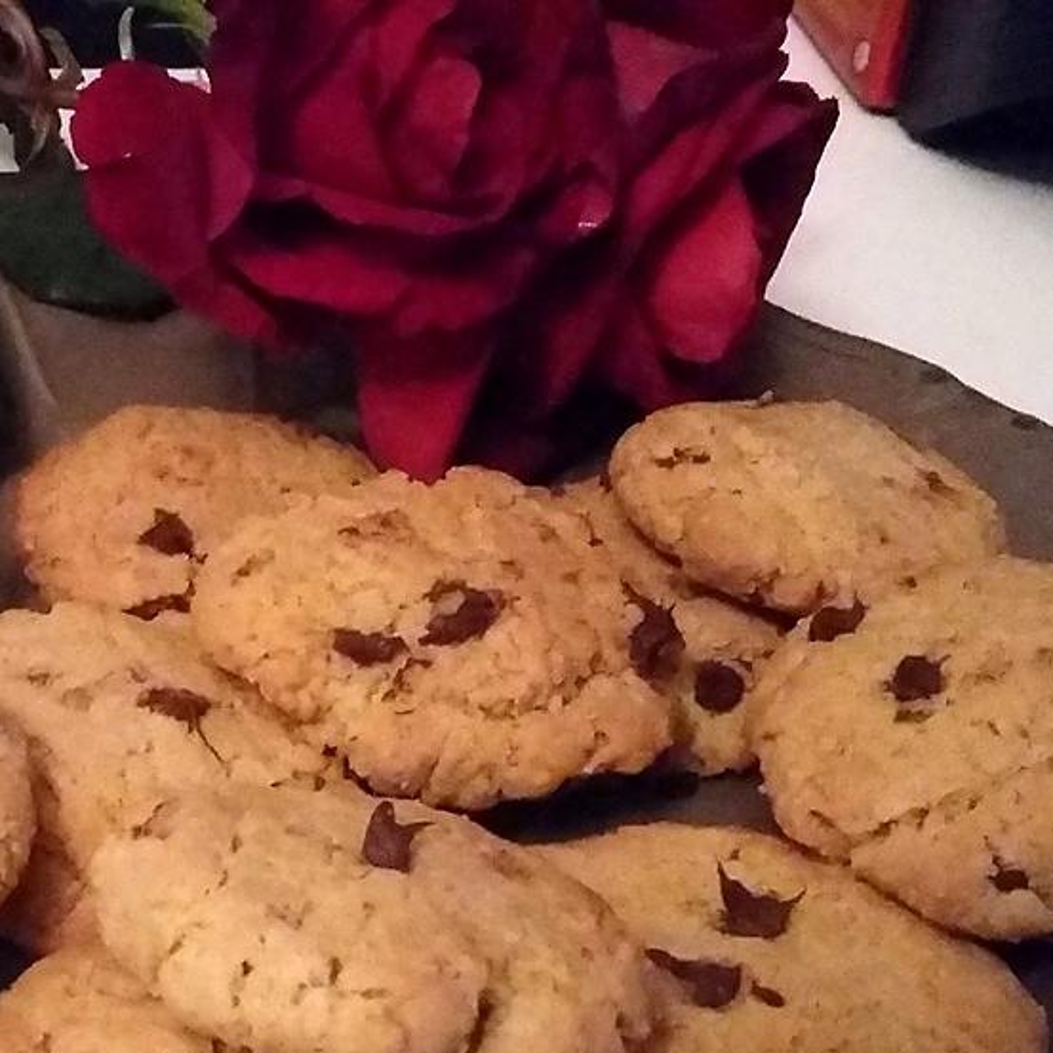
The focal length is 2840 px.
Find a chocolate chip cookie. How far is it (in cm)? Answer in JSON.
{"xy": [376, 947], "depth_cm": 34.4}
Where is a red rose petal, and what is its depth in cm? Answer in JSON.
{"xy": [168, 191], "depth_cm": 42.7}
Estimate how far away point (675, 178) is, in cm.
42.9
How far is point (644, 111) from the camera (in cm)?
42.8
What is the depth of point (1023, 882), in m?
0.380
